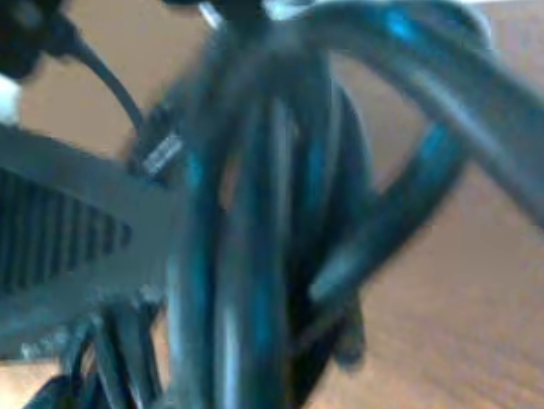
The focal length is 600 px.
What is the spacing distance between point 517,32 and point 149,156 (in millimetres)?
608

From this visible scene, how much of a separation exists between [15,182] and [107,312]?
0.130 feet

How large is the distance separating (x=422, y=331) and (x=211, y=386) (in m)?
0.45

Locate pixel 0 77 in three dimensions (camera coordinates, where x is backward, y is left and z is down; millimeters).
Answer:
(-178, 86, -41)

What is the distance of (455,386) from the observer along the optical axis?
457mm

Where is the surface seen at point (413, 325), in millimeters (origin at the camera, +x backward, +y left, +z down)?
(-506, -110, 97)

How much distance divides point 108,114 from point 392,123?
541 mm

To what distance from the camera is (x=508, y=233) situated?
514 mm

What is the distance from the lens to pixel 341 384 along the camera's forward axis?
50.6cm

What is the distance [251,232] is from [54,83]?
95.7 cm

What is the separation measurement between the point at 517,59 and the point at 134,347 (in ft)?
1.95

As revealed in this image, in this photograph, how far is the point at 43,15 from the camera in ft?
0.59

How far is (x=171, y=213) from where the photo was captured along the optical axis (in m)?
0.12

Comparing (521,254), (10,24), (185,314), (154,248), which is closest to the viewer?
(185,314)

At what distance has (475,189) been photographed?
0.56m

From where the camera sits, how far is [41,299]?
12.6 centimetres

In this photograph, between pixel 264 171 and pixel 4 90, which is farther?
pixel 4 90

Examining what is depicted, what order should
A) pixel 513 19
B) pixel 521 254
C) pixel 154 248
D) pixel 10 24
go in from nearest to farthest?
pixel 154 248
pixel 10 24
pixel 521 254
pixel 513 19

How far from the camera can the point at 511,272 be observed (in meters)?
0.49

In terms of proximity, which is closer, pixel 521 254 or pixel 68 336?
pixel 68 336

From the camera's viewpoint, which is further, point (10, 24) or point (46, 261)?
point (10, 24)

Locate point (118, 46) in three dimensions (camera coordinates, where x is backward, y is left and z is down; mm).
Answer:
(-1012, 270, -277)

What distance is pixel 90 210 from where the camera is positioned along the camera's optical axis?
0.13m
